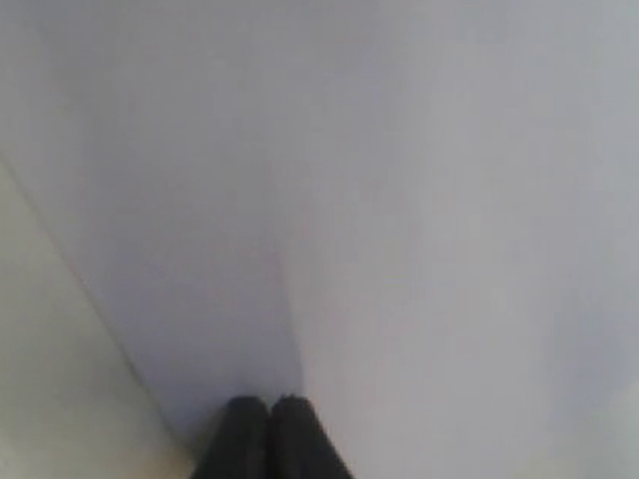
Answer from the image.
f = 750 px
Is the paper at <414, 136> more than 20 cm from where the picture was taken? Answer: no
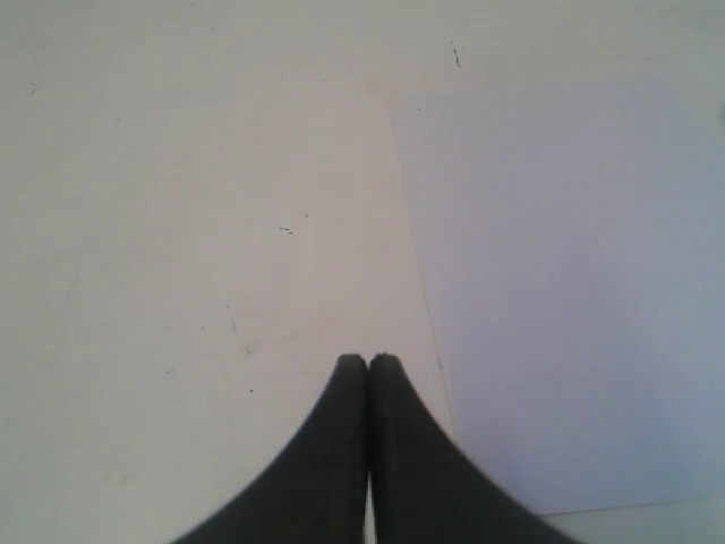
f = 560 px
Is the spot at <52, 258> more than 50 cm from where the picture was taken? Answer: no
